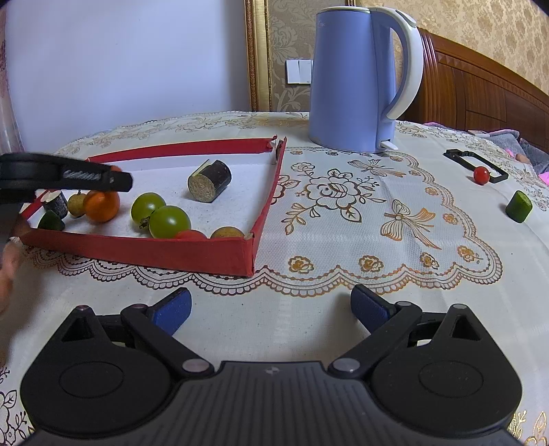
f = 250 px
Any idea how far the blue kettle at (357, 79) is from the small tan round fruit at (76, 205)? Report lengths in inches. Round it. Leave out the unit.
15

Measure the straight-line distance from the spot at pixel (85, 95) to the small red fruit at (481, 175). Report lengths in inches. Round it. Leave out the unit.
51

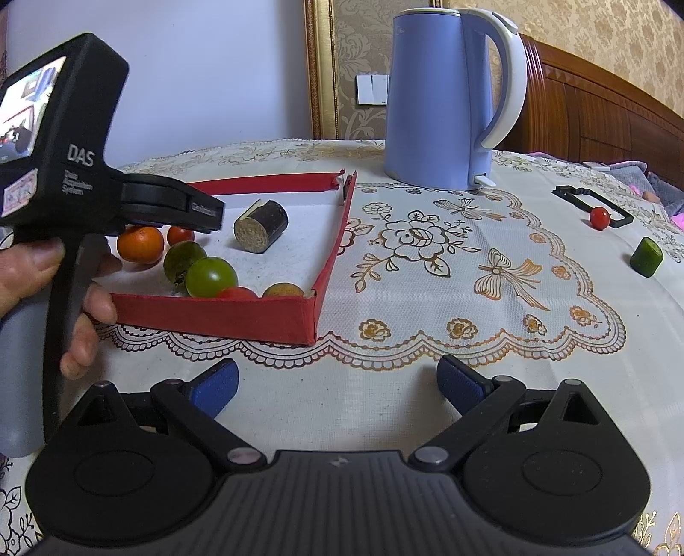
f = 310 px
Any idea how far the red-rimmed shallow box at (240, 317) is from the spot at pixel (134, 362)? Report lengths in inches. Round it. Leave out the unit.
3

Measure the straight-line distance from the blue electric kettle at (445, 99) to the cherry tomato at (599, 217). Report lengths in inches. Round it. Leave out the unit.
9

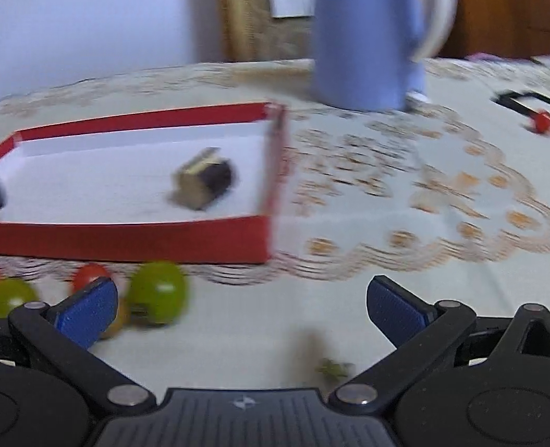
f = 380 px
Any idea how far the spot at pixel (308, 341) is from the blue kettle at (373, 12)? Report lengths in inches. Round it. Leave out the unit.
14

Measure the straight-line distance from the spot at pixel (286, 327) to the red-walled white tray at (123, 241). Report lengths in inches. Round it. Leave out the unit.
4

